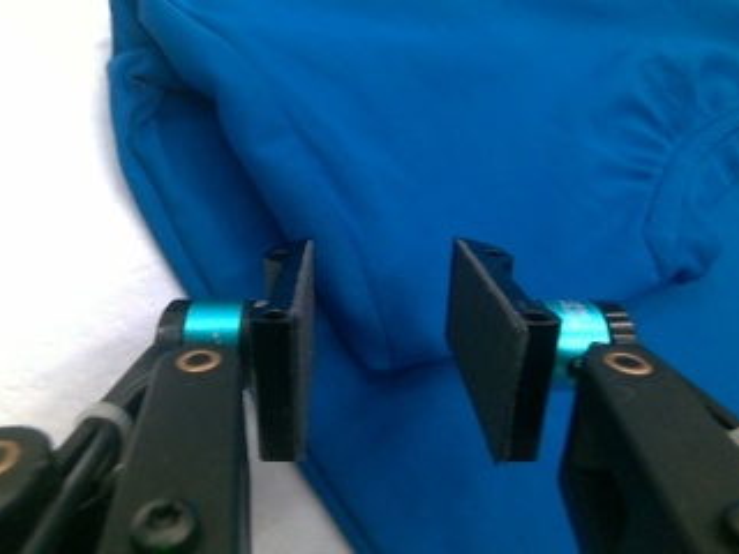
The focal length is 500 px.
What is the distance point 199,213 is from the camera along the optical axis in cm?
14.5

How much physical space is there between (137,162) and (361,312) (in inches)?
3.18

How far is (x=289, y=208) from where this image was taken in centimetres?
14.0

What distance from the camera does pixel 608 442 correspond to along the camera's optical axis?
0.068 meters

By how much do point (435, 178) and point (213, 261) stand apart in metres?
0.083

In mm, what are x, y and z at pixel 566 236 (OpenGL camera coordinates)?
(73, 15, -190)

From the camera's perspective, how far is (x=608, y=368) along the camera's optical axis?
74mm

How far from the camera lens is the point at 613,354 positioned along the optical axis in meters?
0.077

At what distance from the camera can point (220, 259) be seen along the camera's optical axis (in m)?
0.139

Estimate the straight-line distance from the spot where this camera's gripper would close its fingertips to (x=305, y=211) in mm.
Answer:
43

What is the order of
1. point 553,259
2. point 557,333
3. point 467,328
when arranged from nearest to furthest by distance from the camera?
point 557,333 → point 467,328 → point 553,259

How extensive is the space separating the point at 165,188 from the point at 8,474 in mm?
105

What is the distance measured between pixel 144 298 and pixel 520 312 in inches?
4.05

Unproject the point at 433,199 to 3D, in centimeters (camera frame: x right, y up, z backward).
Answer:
(2.2, 2.7, -17.4)

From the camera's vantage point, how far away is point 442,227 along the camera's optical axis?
0.564ft

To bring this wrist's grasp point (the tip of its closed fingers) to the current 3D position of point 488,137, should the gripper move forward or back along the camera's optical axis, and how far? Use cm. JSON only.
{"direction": "forward", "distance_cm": 8.2}

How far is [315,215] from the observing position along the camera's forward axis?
0.462 feet

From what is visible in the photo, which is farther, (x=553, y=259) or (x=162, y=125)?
(x=553, y=259)

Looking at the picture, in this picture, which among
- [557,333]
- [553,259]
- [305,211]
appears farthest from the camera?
[553,259]

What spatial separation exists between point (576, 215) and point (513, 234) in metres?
0.031

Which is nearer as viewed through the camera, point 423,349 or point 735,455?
point 735,455

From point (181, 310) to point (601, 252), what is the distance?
0.163 m

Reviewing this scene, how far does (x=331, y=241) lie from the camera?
14.0cm

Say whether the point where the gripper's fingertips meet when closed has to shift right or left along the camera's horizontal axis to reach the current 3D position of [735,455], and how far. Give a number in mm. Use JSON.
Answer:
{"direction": "right", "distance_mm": 38}

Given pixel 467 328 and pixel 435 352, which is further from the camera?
pixel 435 352

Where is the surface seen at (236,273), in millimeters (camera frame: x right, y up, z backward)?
(-38, 1, -139)

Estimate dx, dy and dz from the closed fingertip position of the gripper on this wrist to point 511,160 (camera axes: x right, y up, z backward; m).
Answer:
(0.051, 0.051, -0.083)
